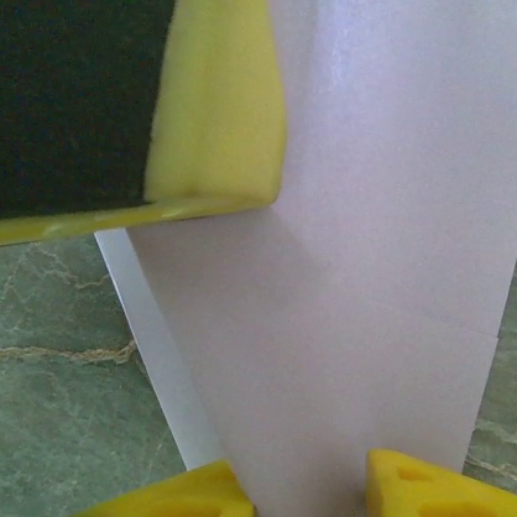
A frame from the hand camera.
Operator: Fingertips to the paper at (333, 316), what's the distance?
Robot: approx. 1.2 inches
